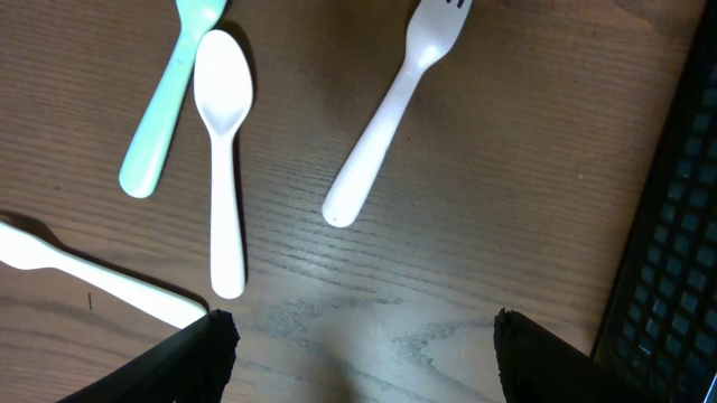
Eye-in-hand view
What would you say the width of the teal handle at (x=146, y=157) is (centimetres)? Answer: Roughly 1.7 centimetres
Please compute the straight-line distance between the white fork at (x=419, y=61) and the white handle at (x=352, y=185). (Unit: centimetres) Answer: Roughly 7.8 centimetres
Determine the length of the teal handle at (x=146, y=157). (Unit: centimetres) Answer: Roughly 10.0 centimetres
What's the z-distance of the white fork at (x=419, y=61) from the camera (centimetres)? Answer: Roughly 19.4 centimetres
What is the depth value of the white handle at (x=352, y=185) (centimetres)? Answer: Roughly 21.6 centimetres
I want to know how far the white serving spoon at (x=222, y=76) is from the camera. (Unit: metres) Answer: Roughly 0.197 metres
